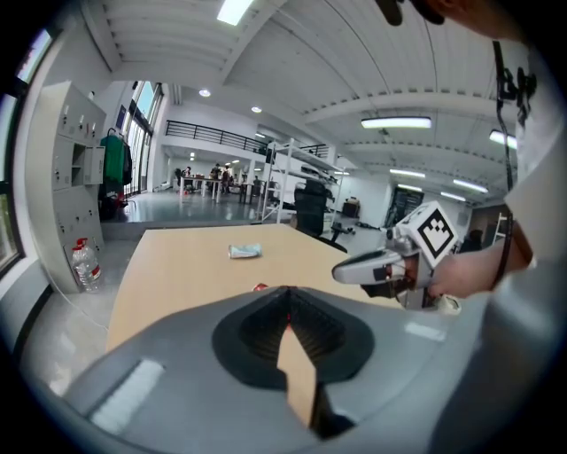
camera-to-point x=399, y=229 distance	0.19 m
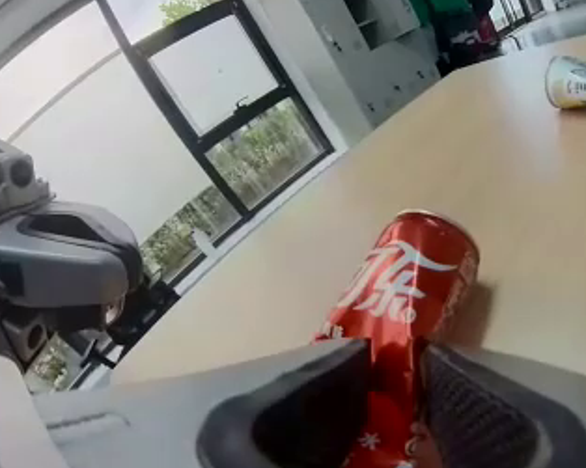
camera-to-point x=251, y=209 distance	2.38 m
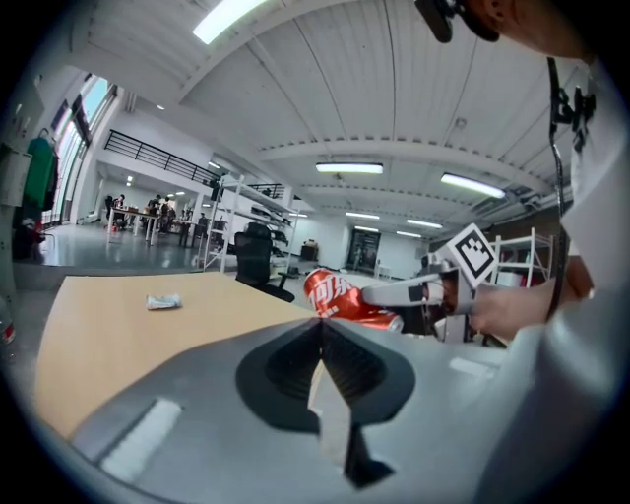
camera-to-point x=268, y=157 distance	2.63 m
